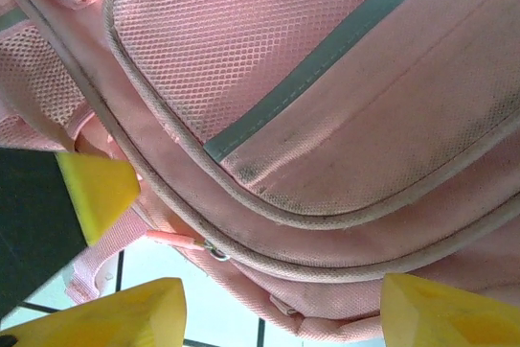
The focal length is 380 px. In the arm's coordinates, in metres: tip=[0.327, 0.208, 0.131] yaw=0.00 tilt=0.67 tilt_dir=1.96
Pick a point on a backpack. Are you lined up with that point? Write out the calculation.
Backpack: pixel (340, 104)
Going straight down, the gripper lands at: (312, 272)
Error right in the image ~ 0.014 m
Error up in the image ~ 0.055 m
Image right, in the arm's axes = (cos(yaw), sin(yaw)) = (cos(0.00), sin(0.00)) = (1.000, 0.000)
Image up, in the arm's axes = (-sin(yaw), cos(yaw)) = (0.000, 1.000)
Move = error right * image right + error up * image up = 0.014 * (1.000, 0.000) + 0.055 * (0.000, 1.000) = (0.014, 0.055) m
Target = tip + move = (0.327, 0.208) + (0.014, 0.055) = (0.341, 0.263) m
Length of the move = sqrt(0.014**2 + 0.055**2) = 0.057 m
Lined up (within 0.02 m)? 0.057 >= 0.02, so no
